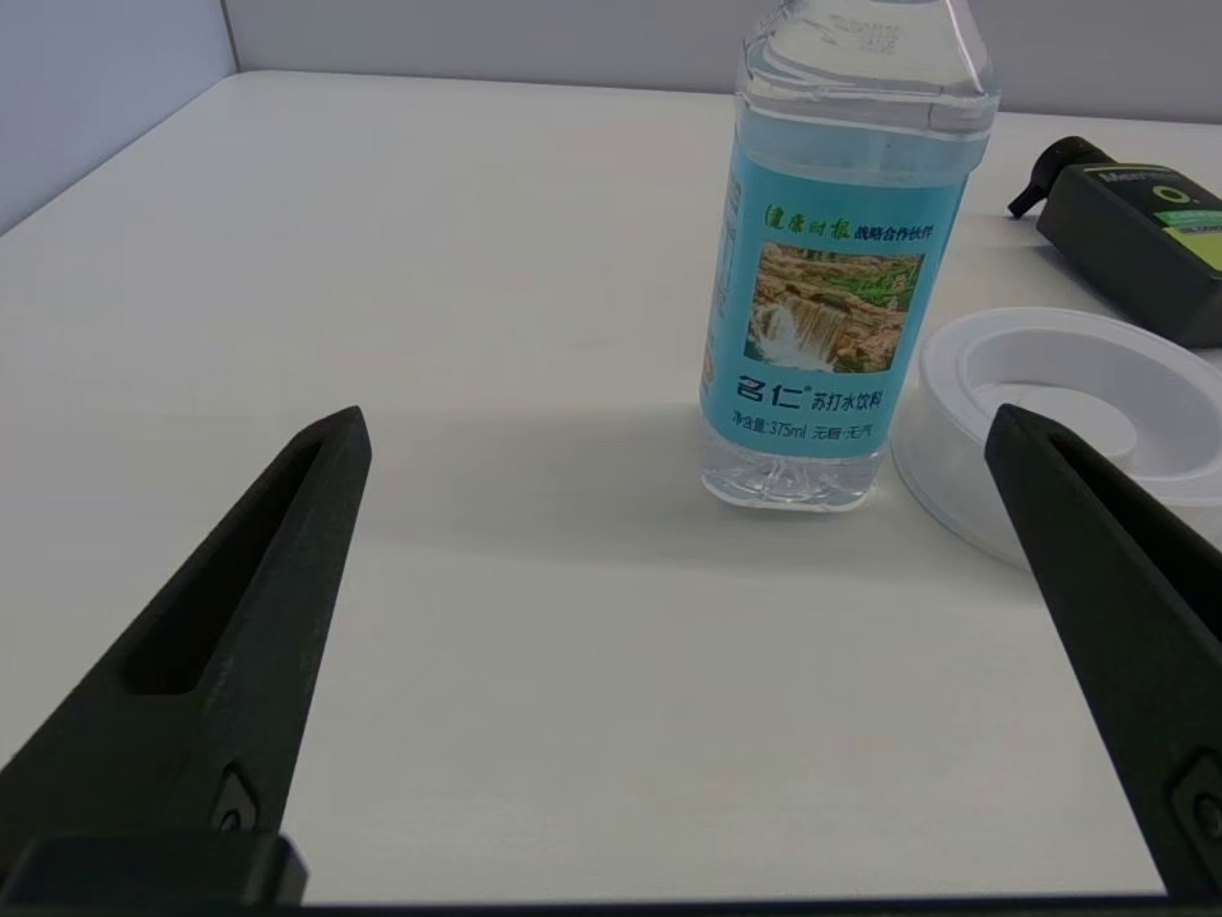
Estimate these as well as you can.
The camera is 18 cm above the table.
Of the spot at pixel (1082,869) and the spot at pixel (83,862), the spot at pixel (1082,869) is lower.
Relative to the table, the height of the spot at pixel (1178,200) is 4 cm.
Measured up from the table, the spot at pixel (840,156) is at 11 cm.
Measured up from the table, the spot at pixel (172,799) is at 12 cm.
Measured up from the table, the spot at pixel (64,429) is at 0 cm.
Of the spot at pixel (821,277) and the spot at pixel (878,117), the spot at pixel (821,277) is lower.
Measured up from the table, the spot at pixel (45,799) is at 12 cm.
